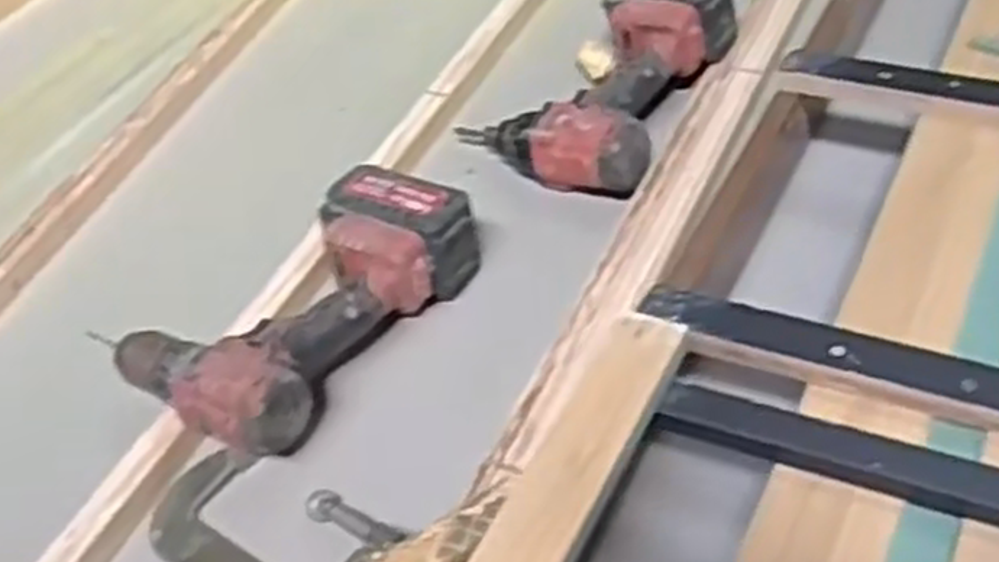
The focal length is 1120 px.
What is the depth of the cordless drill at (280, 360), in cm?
83.9
